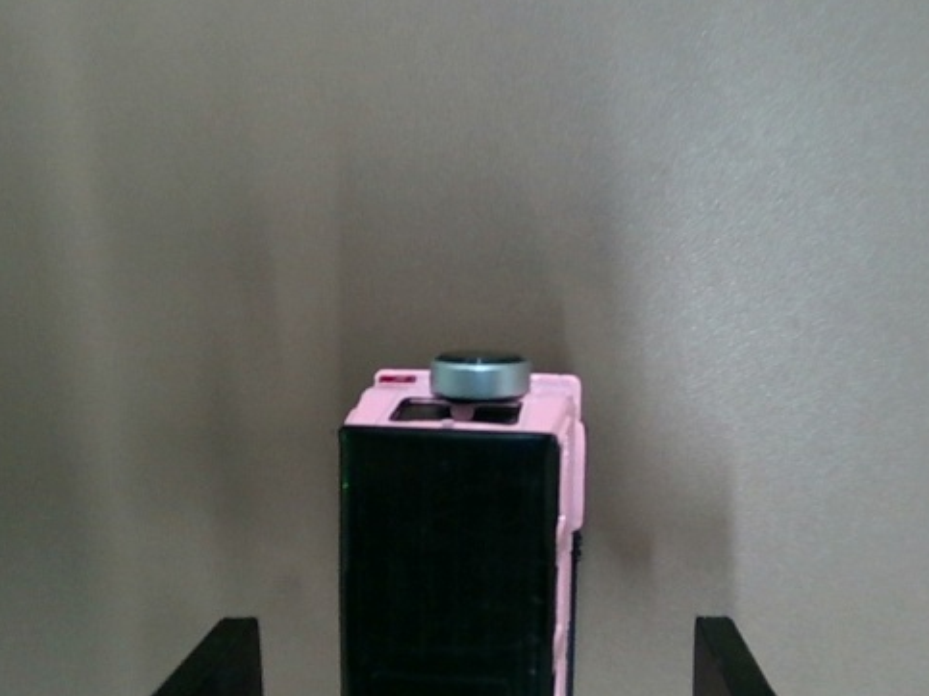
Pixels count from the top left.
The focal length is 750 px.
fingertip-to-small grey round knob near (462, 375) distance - 2 in.
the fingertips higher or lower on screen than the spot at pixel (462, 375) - Lower.
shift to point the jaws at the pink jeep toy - Left 0 in, then up 2 in.
